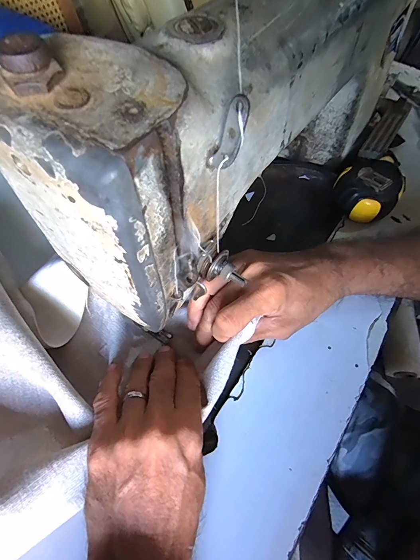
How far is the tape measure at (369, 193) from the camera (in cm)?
37.2
